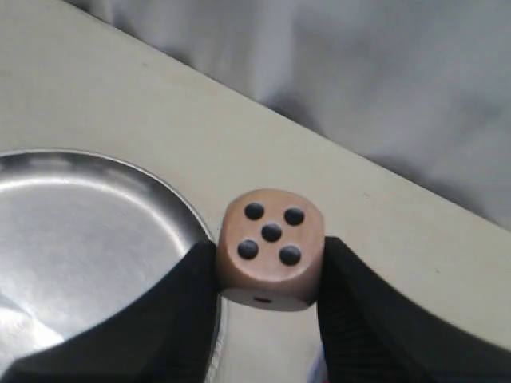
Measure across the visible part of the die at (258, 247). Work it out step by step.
True size ≈ 2.8 cm
Edges: (219, 241), (323, 257)
Size in pixels = √((323 - 219)² + (257 - 241)²) = 105 px
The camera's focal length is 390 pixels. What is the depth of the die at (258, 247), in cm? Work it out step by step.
Distance from the camera = focal length · true size / size in pixels = 390 · 2.8 / 105 = 10.4 cm
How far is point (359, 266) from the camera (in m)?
0.096
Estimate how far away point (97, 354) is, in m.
0.058
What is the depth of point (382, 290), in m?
0.085
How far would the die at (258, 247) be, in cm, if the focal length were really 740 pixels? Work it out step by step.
Distance from the camera = focal length · true size / size in pixels = 740 · 2.8 / 105 = 19.7 cm
